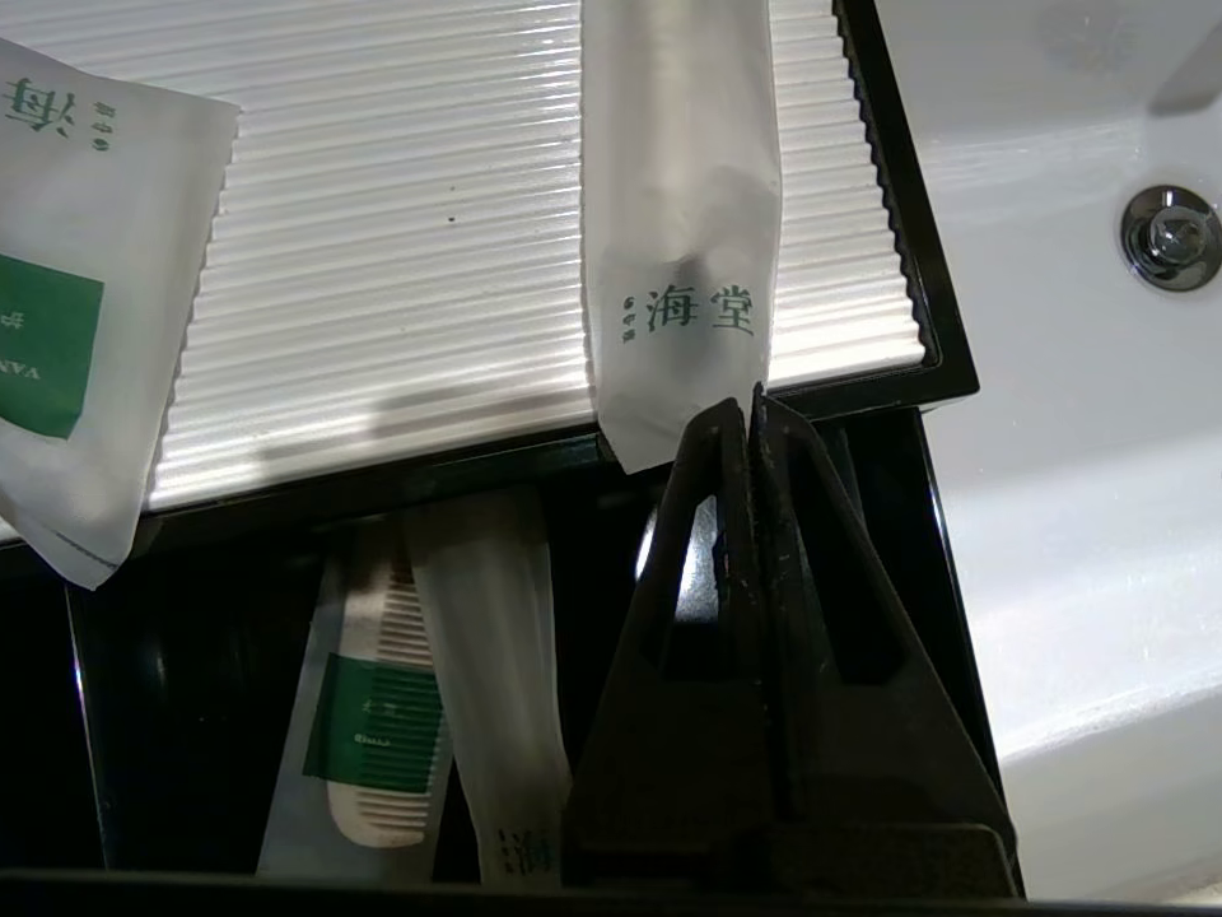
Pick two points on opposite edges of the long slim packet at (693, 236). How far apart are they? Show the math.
Actual size: about 3.7 cm
Edge pixels: (582, 236), (779, 236)
Size in the image = 779 - 582 = 197 px
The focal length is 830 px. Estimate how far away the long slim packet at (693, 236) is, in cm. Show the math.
Depth = focal length * actual size / size in the image = 830 * 3.7 / 197 = 15.6 cm
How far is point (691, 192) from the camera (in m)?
0.148
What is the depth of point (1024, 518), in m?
0.359
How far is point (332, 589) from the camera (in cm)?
19.3
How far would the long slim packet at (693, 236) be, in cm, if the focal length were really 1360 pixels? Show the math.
Depth = focal length * actual size / size in the image = 1360 * 3.7 / 197 = 25.5 cm
